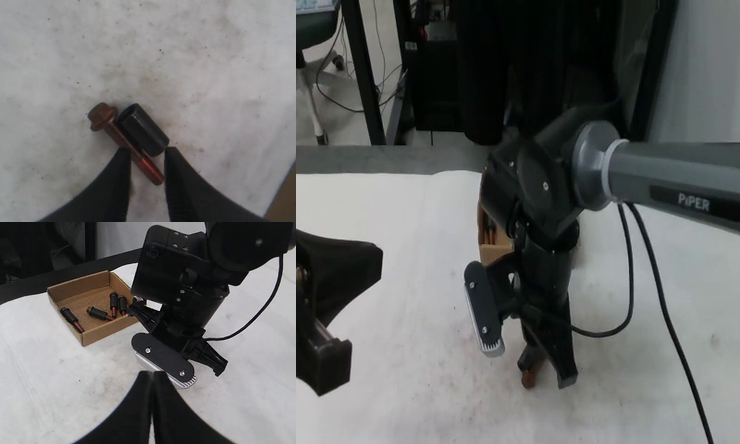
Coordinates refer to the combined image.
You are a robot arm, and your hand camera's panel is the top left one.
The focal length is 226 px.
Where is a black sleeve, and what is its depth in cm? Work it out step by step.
Location: (142, 129)
Endpoints: (124, 110), (162, 151)
Span in the image = sqrt((162 - 124)**2 + (151 - 110)**2) = 56 px
True span ~ 3.6 cm
Depth = focal length * true span / span in the image = 226 * 3.6 / 56 = 14.5 cm
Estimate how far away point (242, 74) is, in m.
0.154
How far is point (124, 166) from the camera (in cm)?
9.5
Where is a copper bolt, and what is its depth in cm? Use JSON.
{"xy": [121, 137], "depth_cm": 14.2}
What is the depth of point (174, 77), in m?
0.149
